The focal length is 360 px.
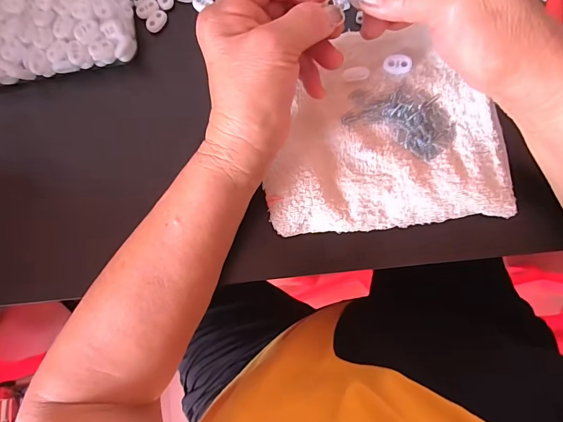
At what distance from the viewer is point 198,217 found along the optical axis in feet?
0.770

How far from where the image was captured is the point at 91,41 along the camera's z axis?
314 mm

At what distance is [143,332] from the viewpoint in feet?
0.777

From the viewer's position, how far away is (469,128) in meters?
0.293

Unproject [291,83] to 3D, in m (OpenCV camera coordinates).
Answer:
(0.006, -0.078, 0.221)

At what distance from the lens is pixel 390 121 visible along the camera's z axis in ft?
0.981

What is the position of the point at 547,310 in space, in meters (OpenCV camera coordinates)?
(0.544, 0.203, 0.766)

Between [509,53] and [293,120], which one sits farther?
[293,120]

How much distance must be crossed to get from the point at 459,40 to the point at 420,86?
10.2 cm

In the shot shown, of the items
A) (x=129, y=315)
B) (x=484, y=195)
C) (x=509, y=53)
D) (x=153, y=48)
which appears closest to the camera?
(x=509, y=53)

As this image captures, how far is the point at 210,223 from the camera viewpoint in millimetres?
237

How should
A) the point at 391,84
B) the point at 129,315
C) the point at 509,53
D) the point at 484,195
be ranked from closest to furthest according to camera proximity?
the point at 509,53 < the point at 129,315 < the point at 484,195 < the point at 391,84

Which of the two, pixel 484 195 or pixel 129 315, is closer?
pixel 129 315

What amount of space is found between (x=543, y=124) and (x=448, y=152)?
7.0cm

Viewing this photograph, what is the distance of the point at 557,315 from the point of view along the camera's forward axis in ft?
2.391

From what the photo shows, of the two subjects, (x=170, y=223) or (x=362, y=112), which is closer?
(x=170, y=223)

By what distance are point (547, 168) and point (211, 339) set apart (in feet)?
1.335

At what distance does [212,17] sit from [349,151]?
0.469 ft

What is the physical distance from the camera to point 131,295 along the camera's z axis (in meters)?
0.236

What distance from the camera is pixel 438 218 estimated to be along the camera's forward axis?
28.8cm

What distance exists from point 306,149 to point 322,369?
6.73 inches

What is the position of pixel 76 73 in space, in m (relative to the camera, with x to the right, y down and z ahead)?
(-0.198, -0.133, 0.338)

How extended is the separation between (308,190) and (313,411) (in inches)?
5.92
